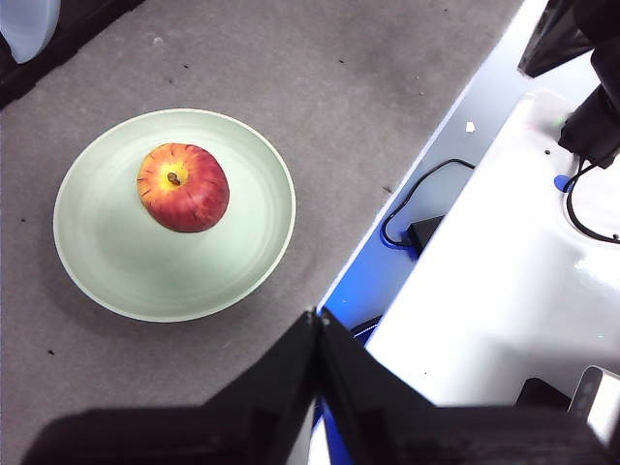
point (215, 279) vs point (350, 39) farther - Point (350, 39).
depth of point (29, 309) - 36.2 cm.
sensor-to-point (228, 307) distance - 37.4 cm.
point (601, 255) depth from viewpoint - 41.3 cm.
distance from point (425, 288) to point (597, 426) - 15.4 cm.
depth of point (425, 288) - 38.8 cm.
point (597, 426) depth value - 29.1 cm.
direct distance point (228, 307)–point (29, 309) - 16.0 cm.
